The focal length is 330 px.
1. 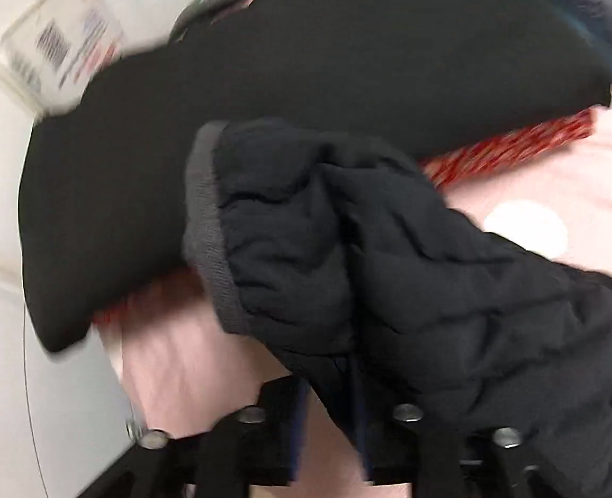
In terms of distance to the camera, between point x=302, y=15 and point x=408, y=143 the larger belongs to point x=302, y=15.
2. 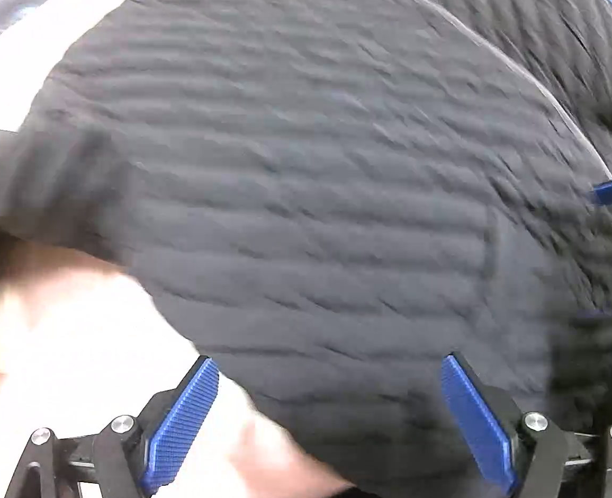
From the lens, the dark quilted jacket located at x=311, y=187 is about 6.4 in away.
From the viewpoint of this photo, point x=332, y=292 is 6.1 in away.
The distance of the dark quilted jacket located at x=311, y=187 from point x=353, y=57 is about 4.1 in.
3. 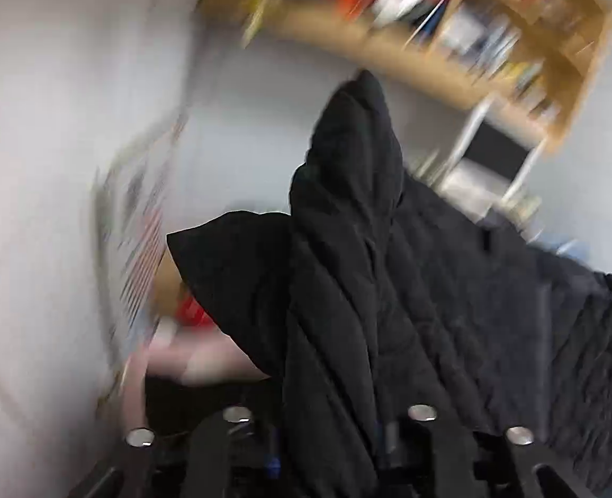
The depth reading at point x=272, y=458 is 2.7 in.
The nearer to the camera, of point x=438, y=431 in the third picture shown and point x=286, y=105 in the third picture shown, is point x=438, y=431 in the third picture shown.
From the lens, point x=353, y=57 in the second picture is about 7.5 in away.
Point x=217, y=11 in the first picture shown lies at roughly 26.5 in from the camera.
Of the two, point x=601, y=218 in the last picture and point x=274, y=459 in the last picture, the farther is point x=601, y=218 in the last picture.
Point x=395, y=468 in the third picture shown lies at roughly 2.5 in from the camera.
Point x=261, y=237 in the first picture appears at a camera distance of 3.8 in.
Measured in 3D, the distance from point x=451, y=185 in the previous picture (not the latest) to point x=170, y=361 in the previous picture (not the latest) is 7.1 in.
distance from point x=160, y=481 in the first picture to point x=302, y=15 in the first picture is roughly 12.4 in
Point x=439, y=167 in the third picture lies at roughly 36.2 in from the camera.
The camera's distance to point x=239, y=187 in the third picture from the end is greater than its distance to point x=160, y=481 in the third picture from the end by 1.8 in.
